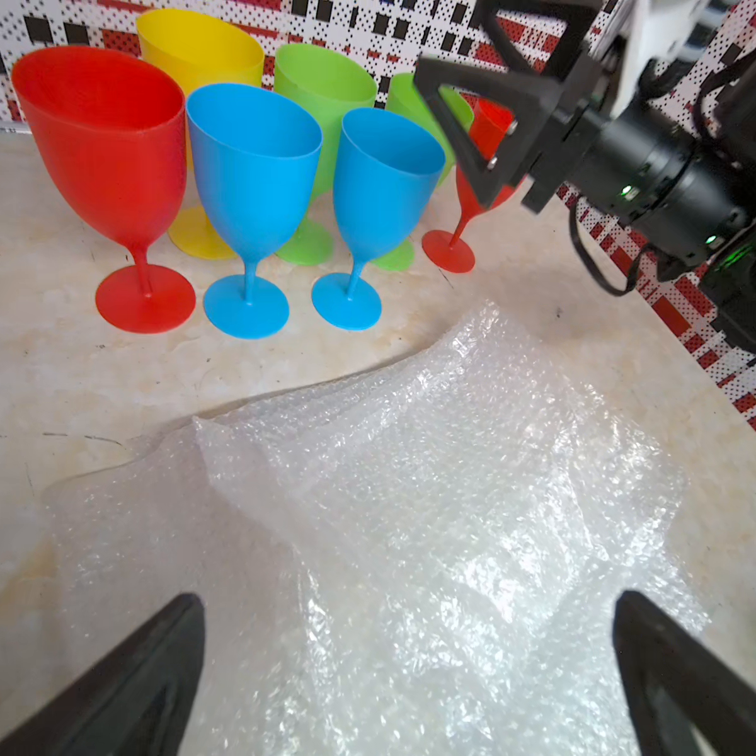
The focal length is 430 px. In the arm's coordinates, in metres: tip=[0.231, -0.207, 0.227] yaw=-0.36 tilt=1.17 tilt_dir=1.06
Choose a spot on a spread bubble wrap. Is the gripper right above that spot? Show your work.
Spread bubble wrap: at (448, 470)
Going straight down, the gripper lands at: (283, 692)
Gap right in the picture ≈ 0.110 m
Gap up in the picture ≈ 0.146 m
Picture right, in the arm's axes = (cos(yaw), sin(yaw)) = (cos(-0.36), sin(-0.36)) = (0.936, -0.352)
Picture up, in the arm's axes = (-sin(yaw), cos(yaw)) = (0.352, 0.936)
Move = gap right × picture right + gap up × picture up = 0.110 × (0.936, -0.352) + 0.146 × (0.352, 0.936) = (0.154, 0.098) m
Target = tip + move = (0.231, -0.207) + (0.154, 0.098) = (0.385, -0.109) m
Distance to move = √(0.154² + 0.098²) = 0.183 m
Lined up (within 0.02 m)? 0.183 ≥ 0.02, so no
